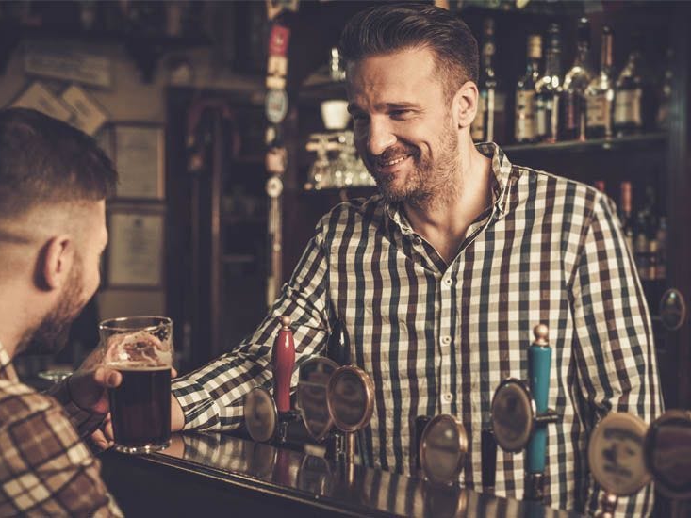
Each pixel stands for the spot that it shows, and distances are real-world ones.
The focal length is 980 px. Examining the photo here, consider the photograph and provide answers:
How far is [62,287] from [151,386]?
11.2 inches

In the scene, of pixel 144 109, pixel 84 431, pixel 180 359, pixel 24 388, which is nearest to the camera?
pixel 24 388

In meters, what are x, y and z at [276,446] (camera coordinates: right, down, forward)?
(-0.12, 0.32, 1.65)

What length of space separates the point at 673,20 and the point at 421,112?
149cm

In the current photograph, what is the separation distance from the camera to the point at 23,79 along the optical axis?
5.66 m

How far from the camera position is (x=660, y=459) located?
1074mm

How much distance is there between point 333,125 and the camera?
3.99m

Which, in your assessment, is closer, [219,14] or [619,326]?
[619,326]

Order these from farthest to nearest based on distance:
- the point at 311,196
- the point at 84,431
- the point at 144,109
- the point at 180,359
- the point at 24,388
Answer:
the point at 144,109 > the point at 180,359 > the point at 311,196 > the point at 84,431 > the point at 24,388

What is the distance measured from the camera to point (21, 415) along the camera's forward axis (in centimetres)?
103

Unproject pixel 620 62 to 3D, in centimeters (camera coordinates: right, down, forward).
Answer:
(92, -66, 327)

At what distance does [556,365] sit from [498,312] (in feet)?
0.48

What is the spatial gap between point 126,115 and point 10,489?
202 inches

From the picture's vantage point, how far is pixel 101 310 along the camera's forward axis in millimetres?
5888

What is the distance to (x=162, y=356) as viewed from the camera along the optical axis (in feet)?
4.85

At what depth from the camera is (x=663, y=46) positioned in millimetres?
3072

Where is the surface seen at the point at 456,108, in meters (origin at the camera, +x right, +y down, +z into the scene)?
(0.21, -0.28, 1.81)

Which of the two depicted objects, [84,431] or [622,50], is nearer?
[84,431]

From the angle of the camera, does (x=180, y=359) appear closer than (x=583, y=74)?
No

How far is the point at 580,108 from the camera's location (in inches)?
122

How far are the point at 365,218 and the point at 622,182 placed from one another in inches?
60.5

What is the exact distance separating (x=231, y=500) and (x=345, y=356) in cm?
55

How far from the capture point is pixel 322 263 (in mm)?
1977
